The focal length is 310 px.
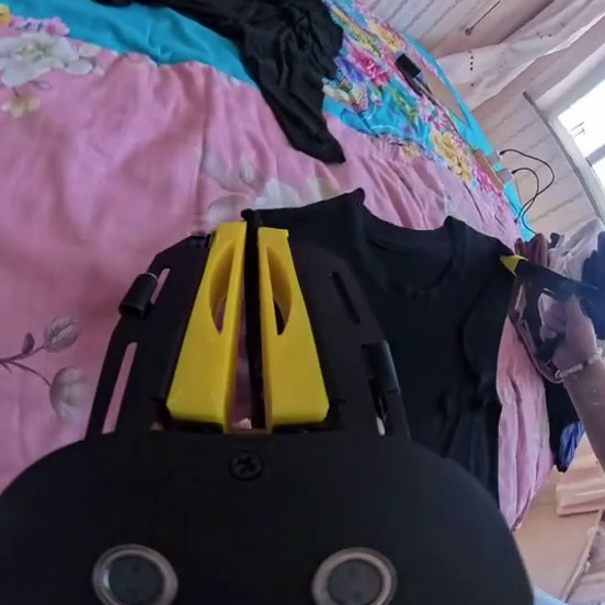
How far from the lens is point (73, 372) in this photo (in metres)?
0.189

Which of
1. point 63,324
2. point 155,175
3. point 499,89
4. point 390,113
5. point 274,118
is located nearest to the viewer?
point 63,324

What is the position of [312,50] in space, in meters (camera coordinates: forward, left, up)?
(0.523, -0.041, 0.538)

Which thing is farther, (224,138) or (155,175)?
(224,138)

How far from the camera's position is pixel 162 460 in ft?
0.170

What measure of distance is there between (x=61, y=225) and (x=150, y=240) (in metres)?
0.078

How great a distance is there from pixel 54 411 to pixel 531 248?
110.6 centimetres

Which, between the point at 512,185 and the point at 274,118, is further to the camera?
the point at 512,185

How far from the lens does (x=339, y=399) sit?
72 mm

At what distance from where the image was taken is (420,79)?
97.5 cm

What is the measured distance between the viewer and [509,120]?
160.9cm

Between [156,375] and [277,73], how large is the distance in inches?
20.58

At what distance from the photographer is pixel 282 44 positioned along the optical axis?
1.403 feet

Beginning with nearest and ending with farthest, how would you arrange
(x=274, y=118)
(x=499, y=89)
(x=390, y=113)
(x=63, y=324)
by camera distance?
(x=63, y=324) < (x=274, y=118) < (x=390, y=113) < (x=499, y=89)

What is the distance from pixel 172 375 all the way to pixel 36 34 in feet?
1.508

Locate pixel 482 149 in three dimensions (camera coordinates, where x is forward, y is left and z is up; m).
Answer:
(1.127, -0.823, 0.611)

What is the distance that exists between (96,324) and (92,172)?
0.446 ft

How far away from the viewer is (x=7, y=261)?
16.4cm

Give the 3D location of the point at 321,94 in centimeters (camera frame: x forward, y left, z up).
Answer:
(47.3, -4.5, 36.9)

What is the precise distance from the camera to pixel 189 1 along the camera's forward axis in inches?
13.22

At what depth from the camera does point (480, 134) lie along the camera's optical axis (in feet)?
4.055

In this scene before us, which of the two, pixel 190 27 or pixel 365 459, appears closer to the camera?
pixel 365 459

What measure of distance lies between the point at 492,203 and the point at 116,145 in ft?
3.766
